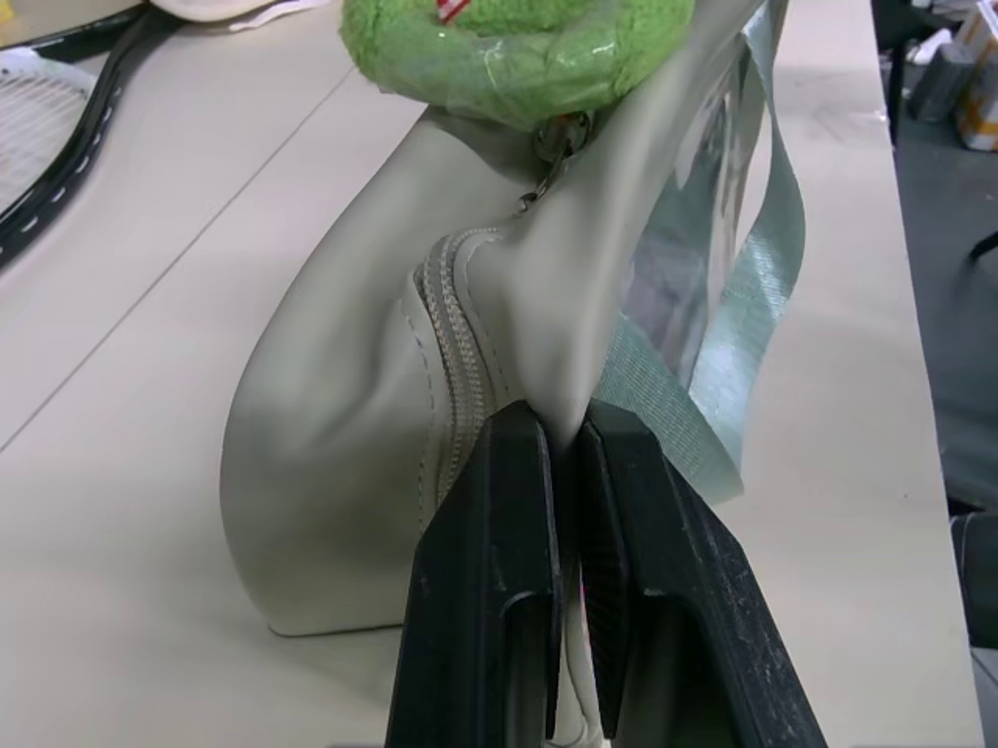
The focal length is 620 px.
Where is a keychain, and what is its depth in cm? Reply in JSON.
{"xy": [515, 49], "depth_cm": 11.7}
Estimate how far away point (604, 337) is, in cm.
9.2
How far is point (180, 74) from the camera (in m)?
0.454
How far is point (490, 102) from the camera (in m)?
0.124
